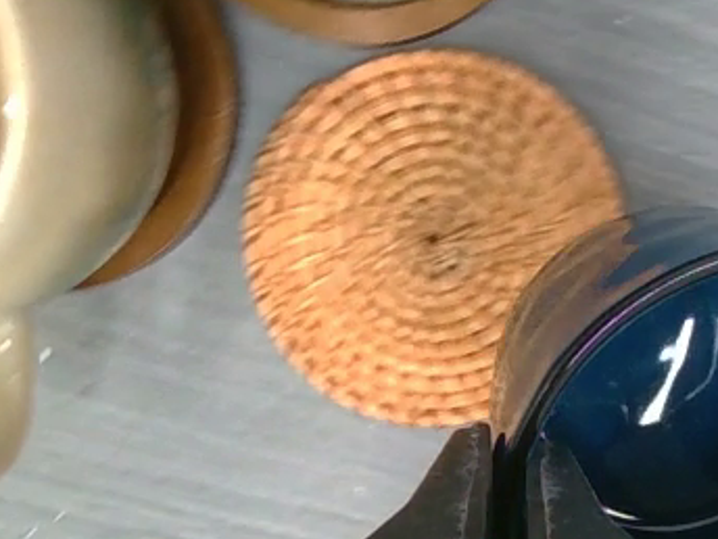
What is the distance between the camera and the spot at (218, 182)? 10.4 in
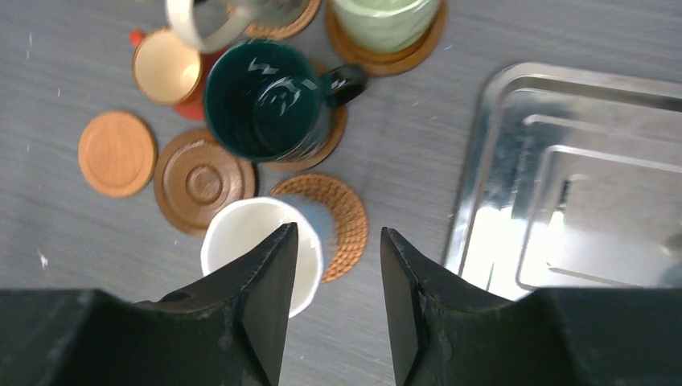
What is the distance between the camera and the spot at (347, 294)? 13.4 in
